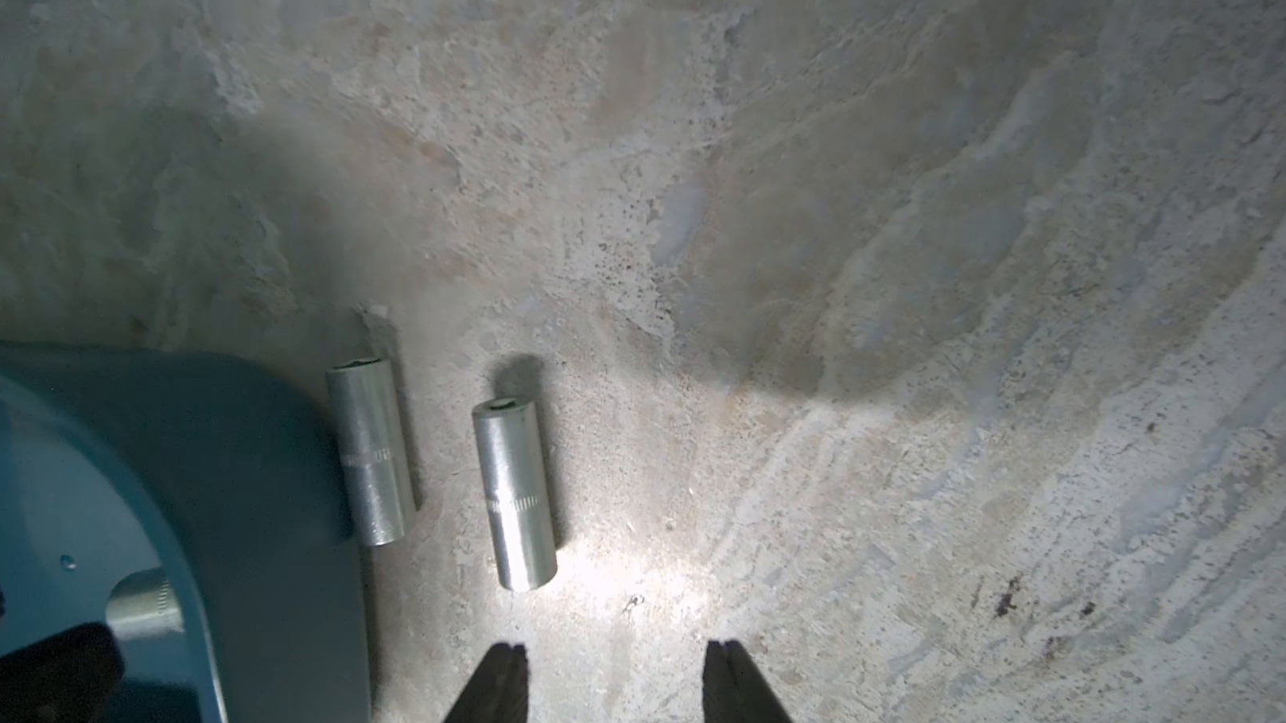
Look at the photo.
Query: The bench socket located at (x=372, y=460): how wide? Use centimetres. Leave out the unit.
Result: 1.6
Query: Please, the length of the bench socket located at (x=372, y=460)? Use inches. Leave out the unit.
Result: 1.9
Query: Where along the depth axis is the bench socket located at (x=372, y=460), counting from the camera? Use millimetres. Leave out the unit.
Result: 142
